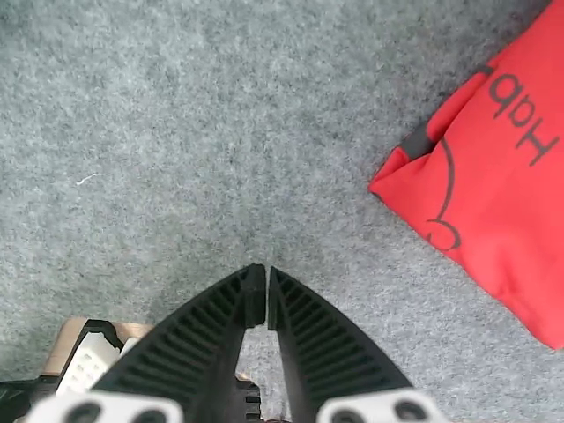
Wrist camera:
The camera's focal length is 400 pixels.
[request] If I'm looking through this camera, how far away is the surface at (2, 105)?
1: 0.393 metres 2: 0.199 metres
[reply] 2: 0.199 metres
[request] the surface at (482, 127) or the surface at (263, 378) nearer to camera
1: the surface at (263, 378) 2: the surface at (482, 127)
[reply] 2: the surface at (482, 127)
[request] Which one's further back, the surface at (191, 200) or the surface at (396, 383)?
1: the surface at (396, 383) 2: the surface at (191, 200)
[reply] 2: the surface at (191, 200)
